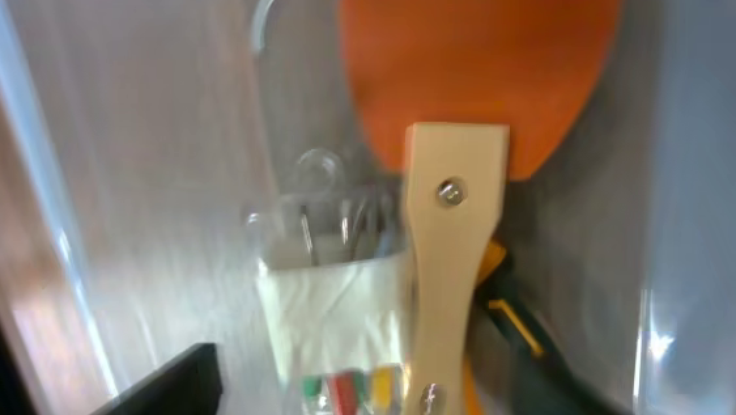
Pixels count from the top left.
1. Pixel 0,398 is further than pixel 583,149 by how much?
[A] 0.122m [B] 0.070m
[A]
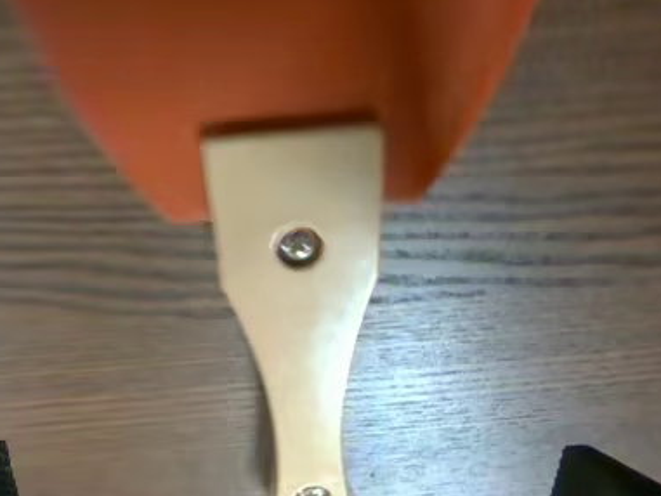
2. Pixel 507,450 is further than pixel 405,51 by how much?
[A] 0.072m [B] 0.039m
[A]
